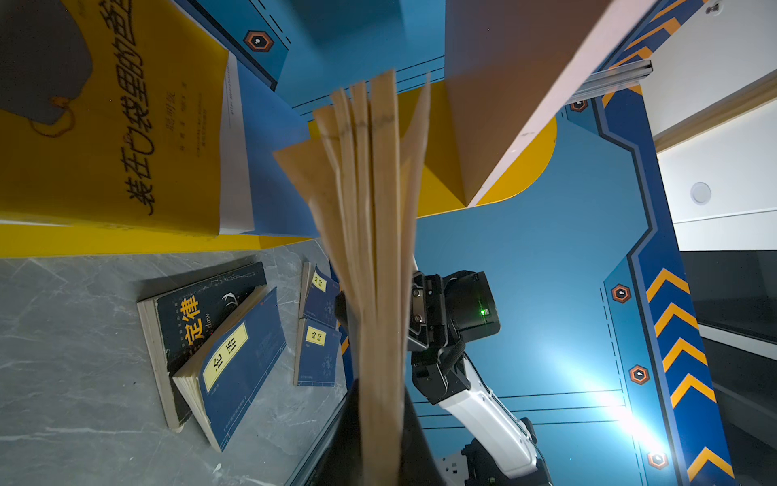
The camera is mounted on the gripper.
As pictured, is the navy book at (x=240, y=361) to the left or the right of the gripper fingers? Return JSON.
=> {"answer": "left"}
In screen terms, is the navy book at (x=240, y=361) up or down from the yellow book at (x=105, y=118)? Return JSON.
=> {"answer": "down"}
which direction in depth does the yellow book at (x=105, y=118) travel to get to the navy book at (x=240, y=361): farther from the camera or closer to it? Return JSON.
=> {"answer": "farther"}
